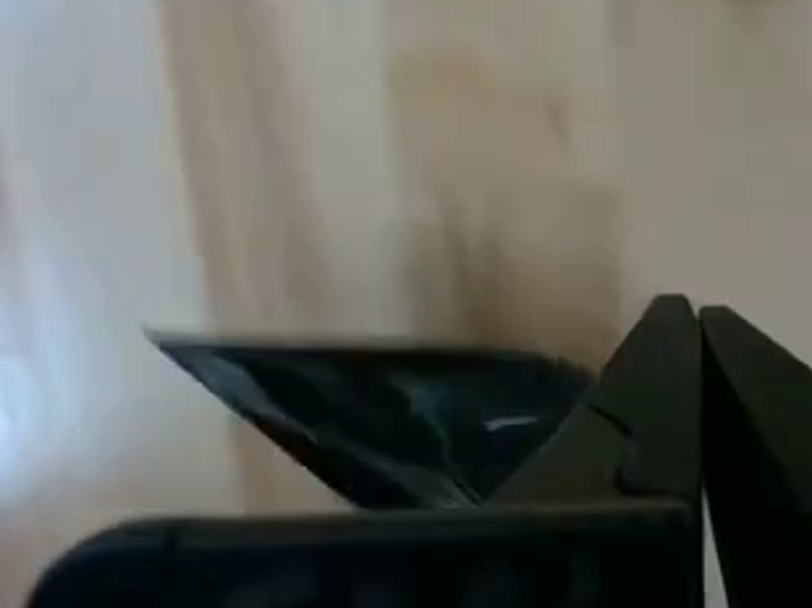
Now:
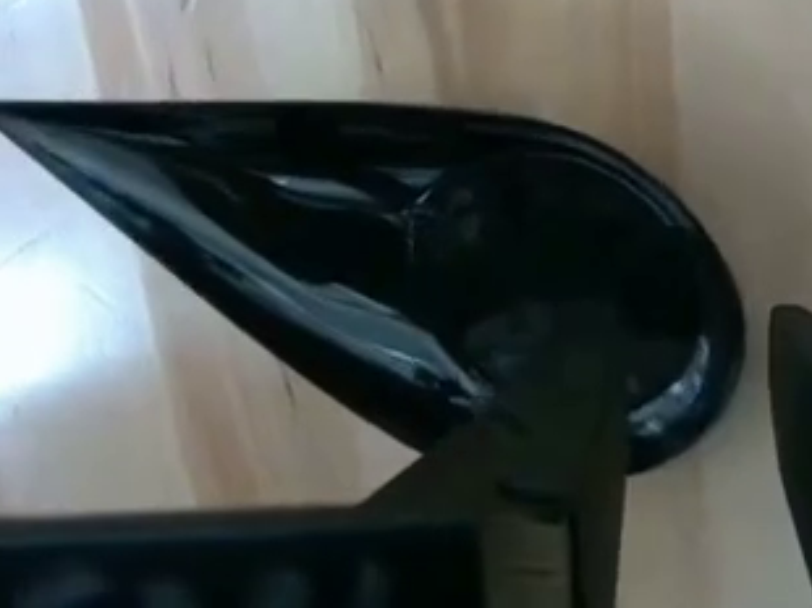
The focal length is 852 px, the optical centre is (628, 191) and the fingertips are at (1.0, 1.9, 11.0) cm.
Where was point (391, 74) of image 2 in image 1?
[436, 319]
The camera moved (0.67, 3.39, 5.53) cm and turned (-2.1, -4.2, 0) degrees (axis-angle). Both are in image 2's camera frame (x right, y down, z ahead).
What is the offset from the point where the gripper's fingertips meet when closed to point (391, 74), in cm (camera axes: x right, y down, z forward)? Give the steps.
In image 1: (436, 319)
Lens distortion: small
Without the rotation = (436, 319) rotated by (2.1, 4.2, 0) degrees = (501, 286)
Parallax in y = 286 - 74 = 212 px
Pixels from centre = 286 - 191 = 95 px
Depth = (focal length · move down - pixels from centre · move ahead) / parallax = (852 · 3.39 - 95 · 5.53) / 212 = (2888.28 - 525.35) / 212 = 2362.93 / 212 = 11.1 cm
Right of the camera = (x - centre x) · depth / focal length = (391 - 628) · 11.1 / 852 = -3.1 cm
Down from the camera = (y - centre y) · depth / focal length = (74 - 191) · 11.1 / 852 = -1.5 cm
Offset = (right, down, depth) - fingertips = (-3.1, -1.5, 11.1) - (1.0, 1.9, 11.0) = (-4.1, -3.4, 0.1) cm
Between the fingers? no
